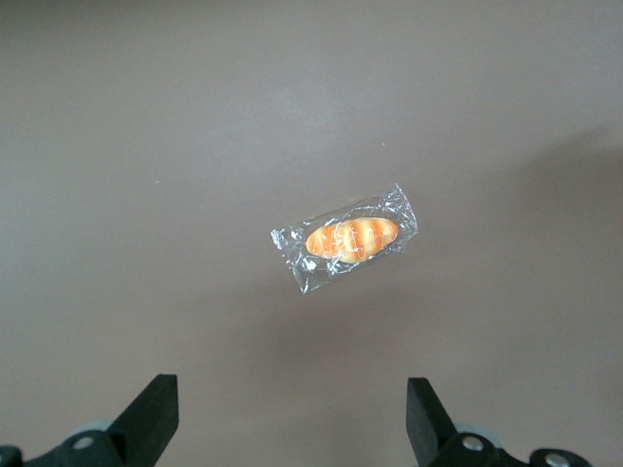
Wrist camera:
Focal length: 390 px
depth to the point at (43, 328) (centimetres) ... 60.5
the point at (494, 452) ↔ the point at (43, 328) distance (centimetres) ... 69.1
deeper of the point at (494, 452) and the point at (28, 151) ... point at (28, 151)
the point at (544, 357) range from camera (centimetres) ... 59.5
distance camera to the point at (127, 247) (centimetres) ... 58.9
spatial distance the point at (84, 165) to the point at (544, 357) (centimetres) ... 75.4
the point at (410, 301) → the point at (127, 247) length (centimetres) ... 43.5
